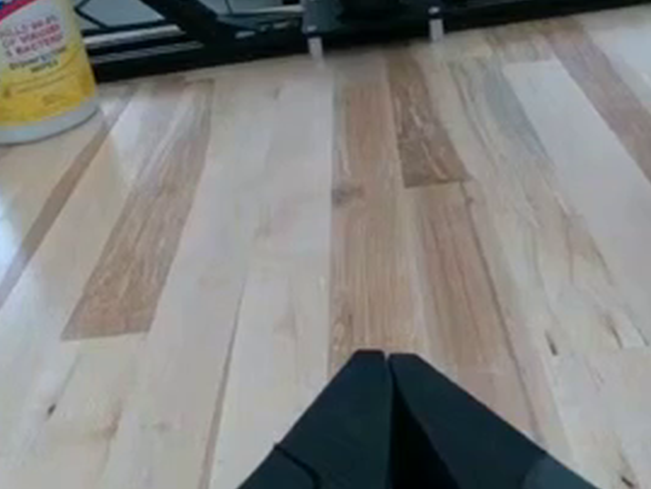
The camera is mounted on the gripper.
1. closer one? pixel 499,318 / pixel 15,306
pixel 499,318
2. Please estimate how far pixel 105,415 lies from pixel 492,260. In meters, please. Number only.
0.196
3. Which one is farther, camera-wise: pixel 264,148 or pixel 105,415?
pixel 264,148
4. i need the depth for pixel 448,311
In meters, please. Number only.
0.359
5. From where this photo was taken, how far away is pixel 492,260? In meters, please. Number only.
0.389
